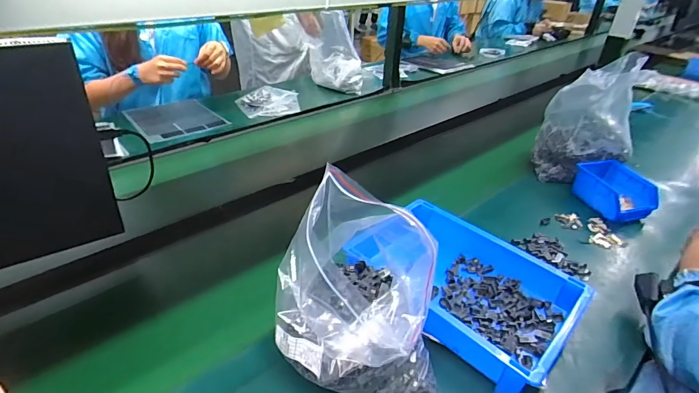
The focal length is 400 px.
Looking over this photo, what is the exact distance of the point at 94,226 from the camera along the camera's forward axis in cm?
63.7

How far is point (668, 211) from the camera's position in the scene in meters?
1.127

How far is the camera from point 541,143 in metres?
0.997

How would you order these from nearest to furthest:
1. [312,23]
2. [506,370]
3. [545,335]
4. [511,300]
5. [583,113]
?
[506,370], [545,335], [511,300], [583,113], [312,23]

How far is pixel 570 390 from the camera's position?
528 mm

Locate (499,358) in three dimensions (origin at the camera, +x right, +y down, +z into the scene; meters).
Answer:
(0.177, 0.191, 0.477)

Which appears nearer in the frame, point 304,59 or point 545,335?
point 545,335

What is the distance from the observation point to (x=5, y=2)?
23.7cm

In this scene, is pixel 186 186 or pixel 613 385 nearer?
pixel 613 385

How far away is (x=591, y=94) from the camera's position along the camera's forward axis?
0.925 metres

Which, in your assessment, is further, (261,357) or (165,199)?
(165,199)

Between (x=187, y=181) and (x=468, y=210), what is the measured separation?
68.6cm

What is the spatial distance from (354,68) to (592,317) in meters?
1.147

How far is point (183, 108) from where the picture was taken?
4.461 feet

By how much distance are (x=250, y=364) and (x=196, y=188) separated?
64.9 cm

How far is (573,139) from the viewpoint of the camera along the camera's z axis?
93.5cm

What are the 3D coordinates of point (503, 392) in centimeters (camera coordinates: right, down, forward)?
(18.9, 24.0, 49.3)

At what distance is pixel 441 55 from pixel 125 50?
1.427 meters

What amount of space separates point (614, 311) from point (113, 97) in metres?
1.324

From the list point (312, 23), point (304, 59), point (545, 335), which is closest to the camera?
point (545, 335)

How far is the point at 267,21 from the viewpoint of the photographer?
1109 millimetres

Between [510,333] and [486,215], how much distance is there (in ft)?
1.089

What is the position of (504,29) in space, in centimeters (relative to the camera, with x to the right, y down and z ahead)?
(99.5, -107.1, 258.1)
